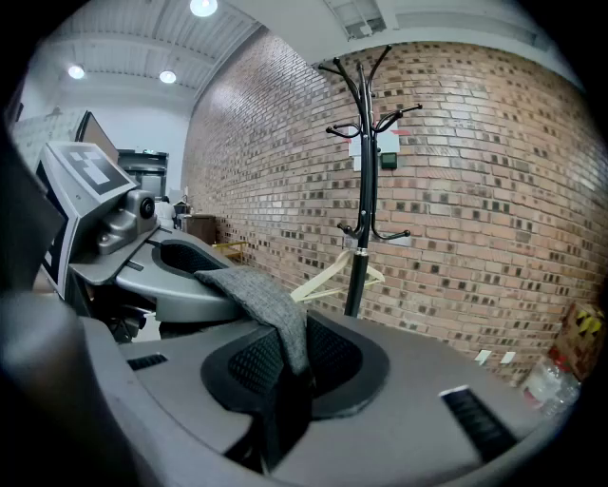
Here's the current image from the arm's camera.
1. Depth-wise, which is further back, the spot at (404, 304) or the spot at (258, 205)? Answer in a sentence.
Comparing how far the spot at (404, 304) and the spot at (258, 205) are from the camera, the farther is the spot at (258, 205).
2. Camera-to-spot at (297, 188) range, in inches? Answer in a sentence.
In this image, the depth of the spot at (297, 188) is roughly 39.6 inches.
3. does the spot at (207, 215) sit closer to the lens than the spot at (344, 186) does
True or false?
false
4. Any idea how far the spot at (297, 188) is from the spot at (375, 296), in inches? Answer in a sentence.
A straight line from the spot at (297, 188) to the spot at (375, 296) would be 34.7 inches long.
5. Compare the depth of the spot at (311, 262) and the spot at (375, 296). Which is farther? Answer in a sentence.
In this photo, of the spot at (311, 262) and the spot at (375, 296), the more distant one is the spot at (311, 262).
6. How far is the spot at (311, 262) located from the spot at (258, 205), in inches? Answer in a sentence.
From the spot at (311, 262) to the spot at (258, 205) it is 28.9 inches.
